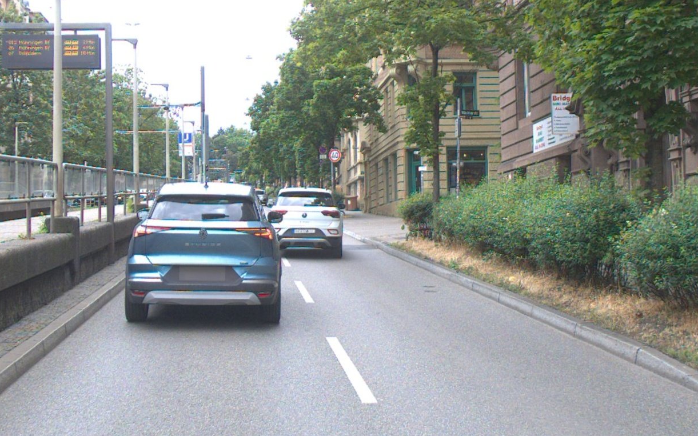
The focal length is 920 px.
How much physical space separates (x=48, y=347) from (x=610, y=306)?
20.2 ft

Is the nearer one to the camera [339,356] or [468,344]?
[339,356]

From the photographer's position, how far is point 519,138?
997 inches

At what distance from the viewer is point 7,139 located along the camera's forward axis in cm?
6721

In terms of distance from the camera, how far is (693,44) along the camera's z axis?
9.27 meters

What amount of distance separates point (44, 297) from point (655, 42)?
719cm

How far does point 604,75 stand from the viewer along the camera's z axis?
10.2 m

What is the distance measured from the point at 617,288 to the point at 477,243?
221 inches

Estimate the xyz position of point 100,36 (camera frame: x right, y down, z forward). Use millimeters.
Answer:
(-4362, -3030, 15933)

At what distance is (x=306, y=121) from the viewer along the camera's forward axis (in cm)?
4613

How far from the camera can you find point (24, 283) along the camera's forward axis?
9.47 meters

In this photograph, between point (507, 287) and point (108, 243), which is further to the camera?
point (108, 243)

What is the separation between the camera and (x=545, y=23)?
12.3 meters

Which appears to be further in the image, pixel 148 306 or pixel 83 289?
pixel 83 289

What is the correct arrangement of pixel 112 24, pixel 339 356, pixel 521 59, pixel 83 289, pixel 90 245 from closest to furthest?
pixel 339 356 < pixel 83 289 < pixel 90 245 < pixel 112 24 < pixel 521 59

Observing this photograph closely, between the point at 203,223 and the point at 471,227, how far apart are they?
829 cm

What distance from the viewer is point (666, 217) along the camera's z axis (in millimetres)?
9071

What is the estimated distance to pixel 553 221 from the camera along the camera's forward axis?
12.1 m

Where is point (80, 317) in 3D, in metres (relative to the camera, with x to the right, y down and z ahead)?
(-2.91, 1.03, 9.98)

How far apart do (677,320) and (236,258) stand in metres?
4.46

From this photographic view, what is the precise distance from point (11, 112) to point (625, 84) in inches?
2528

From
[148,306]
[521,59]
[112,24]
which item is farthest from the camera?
[521,59]

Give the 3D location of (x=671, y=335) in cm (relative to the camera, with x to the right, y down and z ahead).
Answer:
(308, 107, 897)
